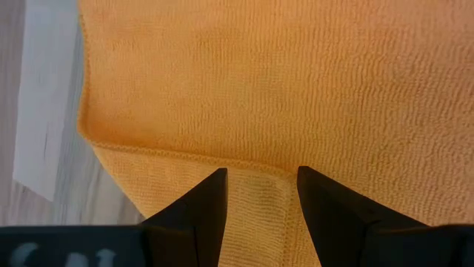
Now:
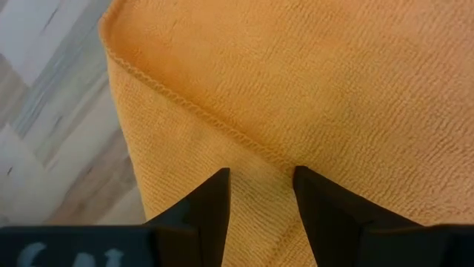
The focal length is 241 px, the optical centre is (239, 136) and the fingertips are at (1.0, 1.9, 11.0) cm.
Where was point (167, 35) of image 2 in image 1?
[127, 110]
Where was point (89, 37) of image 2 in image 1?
[74, 144]
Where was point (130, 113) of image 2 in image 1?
[127, 178]
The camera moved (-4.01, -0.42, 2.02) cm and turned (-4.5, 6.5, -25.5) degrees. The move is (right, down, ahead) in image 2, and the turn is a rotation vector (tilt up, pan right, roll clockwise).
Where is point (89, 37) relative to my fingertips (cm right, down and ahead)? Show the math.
Match in image 1: (74, 144)
Lens distortion: small
With the camera's turn undone = (74, 144) rotated by (4.5, -6.5, 25.5) degrees = (47, 40)
Parallax in x = 47 − 89 = -42 px
Pixels from centre = 47 − 239 = -192 px
Depth = (focal length × move right − pixels from centre × move ahead) / parallax = (241 × (-4.01) − (-192) × 2.02) / (-42) = (-966.41 − (-387.84)) / (-42) = -578.57 / (-42) = 13.8 cm
Right of the camera = (x − centre x) × depth / focal length = (89 − 239) × 13.8 / 241 = -8.6 cm
Down from the camera = (y − centre y) × depth / focal length = (37 − 136) × 13.8 / 241 = -5.7 cm
From the fingertips = (right, down, depth) − fingertips = (-8.6, -5.7, 13.8) − (1.0, 1.9, 11.0) = (-9.6, -7.6, 2.8) cm
Between the fingers? no
